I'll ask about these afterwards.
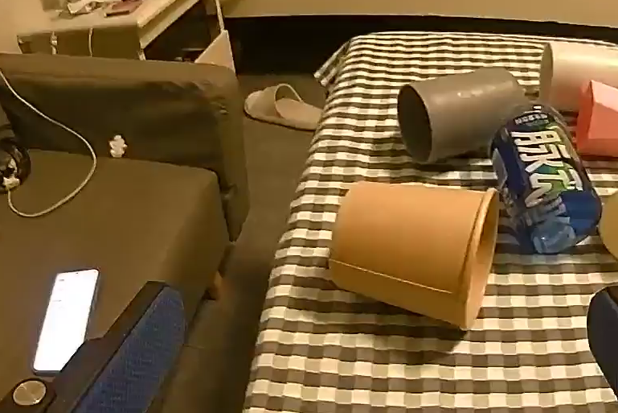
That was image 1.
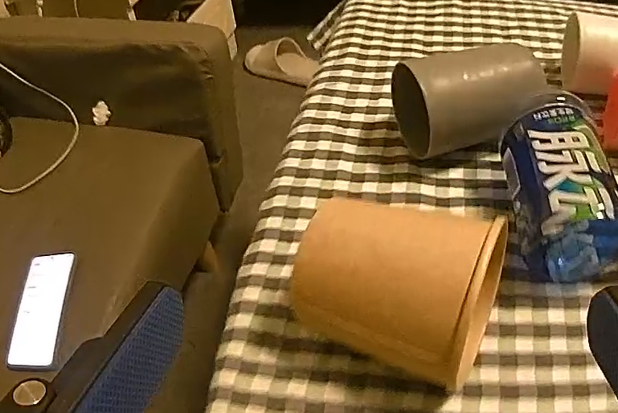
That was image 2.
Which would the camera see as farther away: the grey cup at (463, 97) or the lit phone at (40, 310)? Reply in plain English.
That's the lit phone.

